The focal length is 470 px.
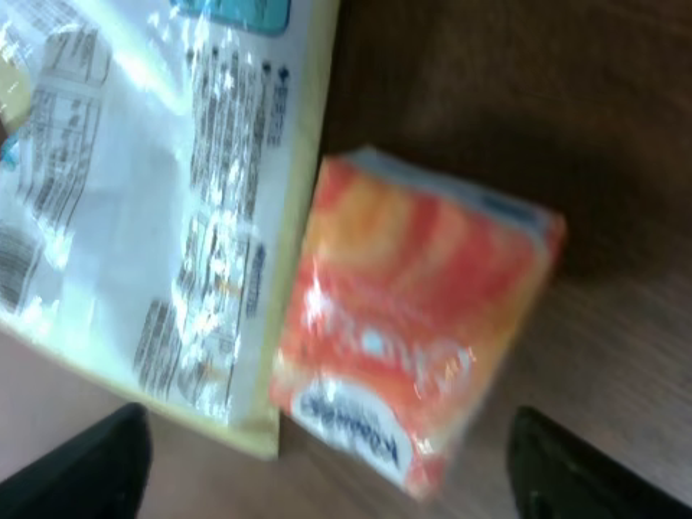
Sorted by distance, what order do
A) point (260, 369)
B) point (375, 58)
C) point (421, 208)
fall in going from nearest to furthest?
point (421, 208) < point (375, 58) < point (260, 369)

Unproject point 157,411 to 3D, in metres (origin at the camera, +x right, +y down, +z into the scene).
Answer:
(-0.087, 0.071, 0.213)

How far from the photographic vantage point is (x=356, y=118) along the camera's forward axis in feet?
0.414

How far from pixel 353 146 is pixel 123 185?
6.8cm

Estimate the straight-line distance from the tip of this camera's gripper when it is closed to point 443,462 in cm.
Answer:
3.9

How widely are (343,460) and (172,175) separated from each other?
4.42 inches

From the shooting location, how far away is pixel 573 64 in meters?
0.100

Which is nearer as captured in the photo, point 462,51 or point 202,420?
point 462,51

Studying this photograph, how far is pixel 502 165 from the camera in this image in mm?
113

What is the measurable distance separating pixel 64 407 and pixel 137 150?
199mm

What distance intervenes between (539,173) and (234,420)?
0.121 m

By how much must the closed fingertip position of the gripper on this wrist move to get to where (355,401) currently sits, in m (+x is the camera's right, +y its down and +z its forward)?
(0.007, 0.001, 0.022)

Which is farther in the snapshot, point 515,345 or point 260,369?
point 260,369

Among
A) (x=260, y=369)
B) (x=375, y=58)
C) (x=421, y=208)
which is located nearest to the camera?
(x=421, y=208)

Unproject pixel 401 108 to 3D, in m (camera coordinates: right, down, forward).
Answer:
(0.014, -0.038, 0.120)

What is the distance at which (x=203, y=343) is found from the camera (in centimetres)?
14.2

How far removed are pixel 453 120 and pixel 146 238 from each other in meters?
0.092

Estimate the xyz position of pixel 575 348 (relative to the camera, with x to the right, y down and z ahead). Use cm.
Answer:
(5.6, 2.2, 11.7)

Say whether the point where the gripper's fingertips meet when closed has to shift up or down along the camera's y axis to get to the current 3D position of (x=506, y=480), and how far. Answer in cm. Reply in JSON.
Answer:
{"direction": "down", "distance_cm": 3.0}

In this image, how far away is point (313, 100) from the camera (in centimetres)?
11.2

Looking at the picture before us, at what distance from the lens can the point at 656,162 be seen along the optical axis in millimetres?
98

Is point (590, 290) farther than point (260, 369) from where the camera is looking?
No

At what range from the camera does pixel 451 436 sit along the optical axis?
111 mm

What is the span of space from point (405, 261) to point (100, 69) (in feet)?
0.325

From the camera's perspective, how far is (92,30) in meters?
0.120

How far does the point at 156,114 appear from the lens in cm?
12.4

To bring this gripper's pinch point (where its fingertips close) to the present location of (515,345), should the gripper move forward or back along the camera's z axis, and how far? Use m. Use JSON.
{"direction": "forward", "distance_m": 0.029}
